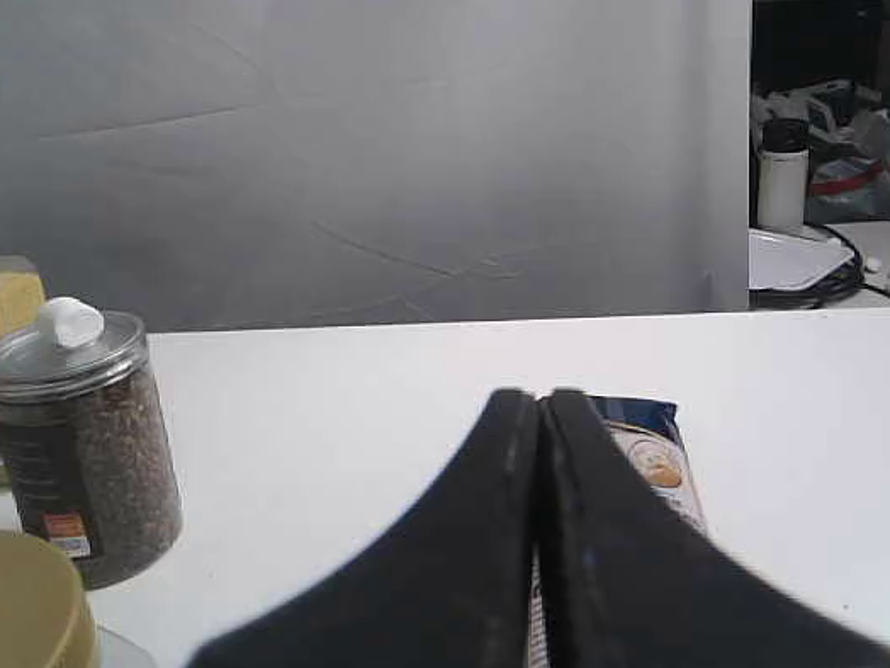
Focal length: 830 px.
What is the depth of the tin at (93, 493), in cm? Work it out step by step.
Actual size ≈ 12.2 cm
Edge pixels: (62, 347), (112, 581)
Apparent size = √((112 − 62)² + (581 − 347)²) = 239 px
Distance from the camera = focal length × actual size / apparent size = 830 × 12.2 / 239 = 42.4 cm
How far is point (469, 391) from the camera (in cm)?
60.1
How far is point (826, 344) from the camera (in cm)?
65.2
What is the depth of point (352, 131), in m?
0.901
